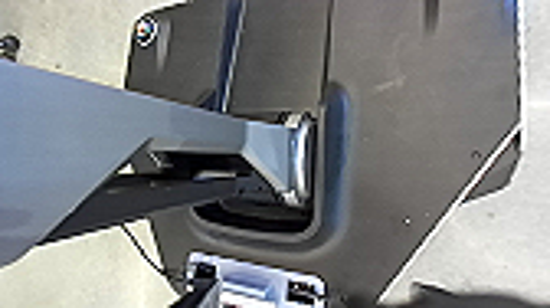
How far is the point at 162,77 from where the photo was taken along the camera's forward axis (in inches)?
21.94

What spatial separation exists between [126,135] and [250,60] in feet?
1.319

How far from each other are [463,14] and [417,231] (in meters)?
0.274

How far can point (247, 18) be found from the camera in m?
0.552

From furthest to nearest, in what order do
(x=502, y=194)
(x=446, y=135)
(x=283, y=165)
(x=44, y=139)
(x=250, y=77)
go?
(x=502, y=194), (x=250, y=77), (x=446, y=135), (x=283, y=165), (x=44, y=139)

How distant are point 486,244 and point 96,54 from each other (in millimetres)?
1261

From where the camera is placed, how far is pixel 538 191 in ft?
1.839

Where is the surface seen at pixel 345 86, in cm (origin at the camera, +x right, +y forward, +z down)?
(9.7, 40.6, -9.2)

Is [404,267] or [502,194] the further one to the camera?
[502,194]

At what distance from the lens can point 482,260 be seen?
593 mm

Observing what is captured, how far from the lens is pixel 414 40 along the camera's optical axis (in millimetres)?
386

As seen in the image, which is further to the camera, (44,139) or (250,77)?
(250,77)

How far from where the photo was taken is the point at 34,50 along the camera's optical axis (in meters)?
1.189

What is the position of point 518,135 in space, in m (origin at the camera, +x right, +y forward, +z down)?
(0.276, 0.333, -0.020)

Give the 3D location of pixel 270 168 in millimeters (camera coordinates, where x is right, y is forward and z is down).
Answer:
(-5, 311, 16)

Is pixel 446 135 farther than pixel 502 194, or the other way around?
pixel 502 194

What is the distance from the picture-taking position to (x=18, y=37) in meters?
1.238

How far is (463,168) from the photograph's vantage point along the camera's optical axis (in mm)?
344

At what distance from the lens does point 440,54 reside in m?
0.373

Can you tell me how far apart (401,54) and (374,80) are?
4.7cm

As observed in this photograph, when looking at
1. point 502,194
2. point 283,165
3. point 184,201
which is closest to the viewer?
point 184,201

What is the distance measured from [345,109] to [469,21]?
182 mm
